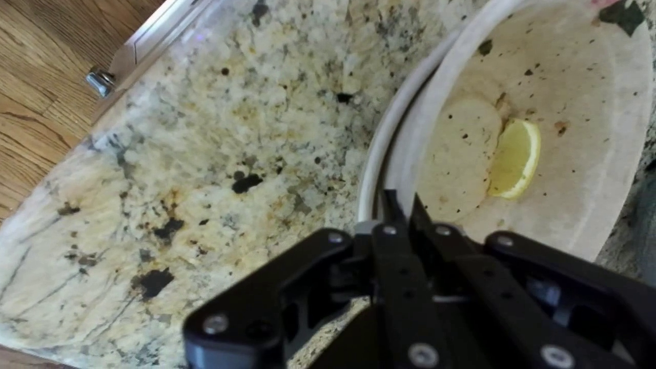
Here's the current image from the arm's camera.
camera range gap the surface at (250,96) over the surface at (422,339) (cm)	12.9
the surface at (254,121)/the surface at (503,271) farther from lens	surface at (254,121)
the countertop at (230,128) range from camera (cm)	20.3
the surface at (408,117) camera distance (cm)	16.4
